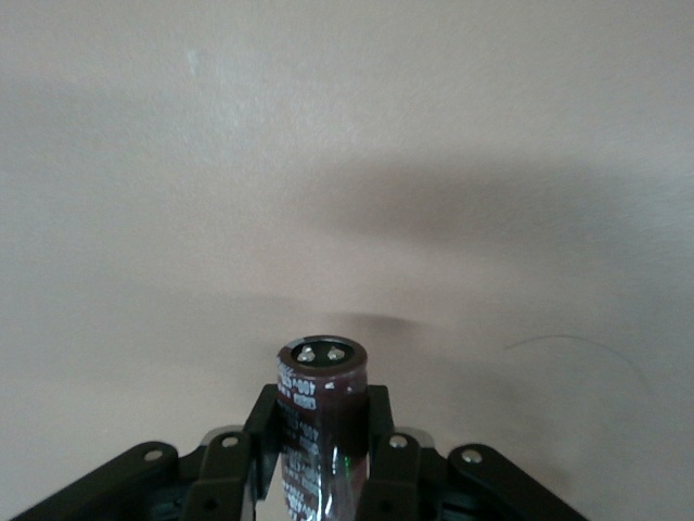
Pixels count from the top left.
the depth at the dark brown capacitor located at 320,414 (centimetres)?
13.0 centimetres.
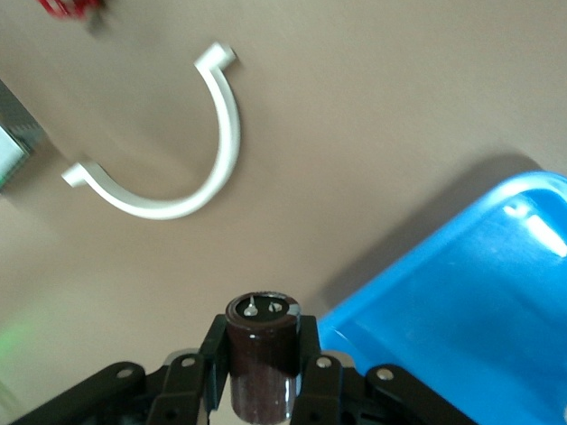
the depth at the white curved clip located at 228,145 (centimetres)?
28.9 centimetres.
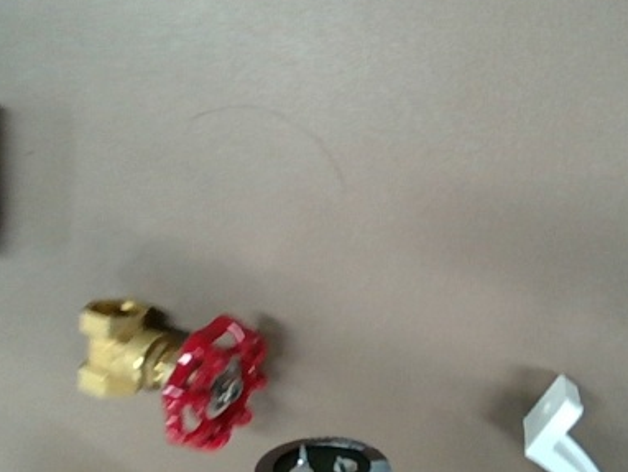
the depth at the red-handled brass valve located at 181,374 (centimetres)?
22.1 centimetres.
